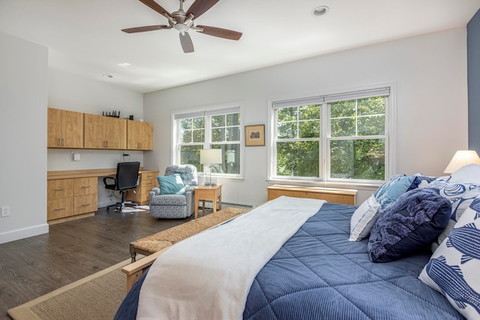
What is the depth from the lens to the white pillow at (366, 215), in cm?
134.6
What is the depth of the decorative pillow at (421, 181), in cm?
174.8
